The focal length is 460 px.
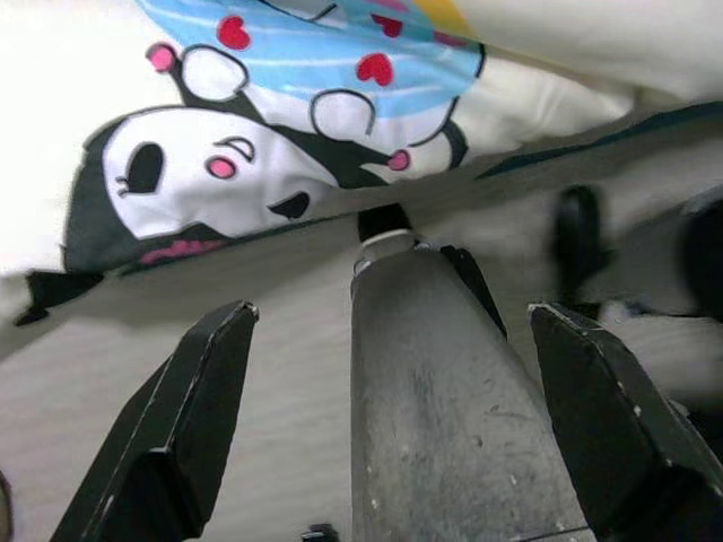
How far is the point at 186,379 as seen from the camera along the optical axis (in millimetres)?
75

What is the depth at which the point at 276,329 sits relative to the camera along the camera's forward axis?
2.133ft

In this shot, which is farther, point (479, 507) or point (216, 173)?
point (216, 173)

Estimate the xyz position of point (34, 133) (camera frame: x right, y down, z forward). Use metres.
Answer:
(-0.124, -0.050, 0.170)

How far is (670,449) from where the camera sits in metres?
0.07

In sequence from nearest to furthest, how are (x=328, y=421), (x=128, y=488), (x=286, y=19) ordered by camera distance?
(x=128, y=488) → (x=286, y=19) → (x=328, y=421)

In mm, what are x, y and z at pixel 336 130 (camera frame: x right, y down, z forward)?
(-11, -52, 174)

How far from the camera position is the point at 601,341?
8.5 cm

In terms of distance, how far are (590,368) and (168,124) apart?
6.23 inches

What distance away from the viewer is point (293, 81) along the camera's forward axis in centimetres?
16.5

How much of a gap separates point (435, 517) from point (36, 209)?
18.0 centimetres

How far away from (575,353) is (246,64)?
14.3 centimetres

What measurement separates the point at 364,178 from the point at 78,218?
0.377 feet

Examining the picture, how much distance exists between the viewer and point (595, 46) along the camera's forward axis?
6.89 inches

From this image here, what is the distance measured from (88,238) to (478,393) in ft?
0.53

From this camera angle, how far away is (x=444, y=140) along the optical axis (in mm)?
190

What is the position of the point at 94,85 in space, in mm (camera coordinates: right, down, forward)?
(-99, -67, 166)

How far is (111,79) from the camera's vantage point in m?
0.17

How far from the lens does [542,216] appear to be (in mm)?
630

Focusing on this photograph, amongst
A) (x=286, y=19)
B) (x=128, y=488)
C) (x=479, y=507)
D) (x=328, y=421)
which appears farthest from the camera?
(x=328, y=421)

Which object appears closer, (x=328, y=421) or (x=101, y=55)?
(x=101, y=55)

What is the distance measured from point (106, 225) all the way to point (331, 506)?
646mm

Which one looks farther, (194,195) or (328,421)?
(328,421)
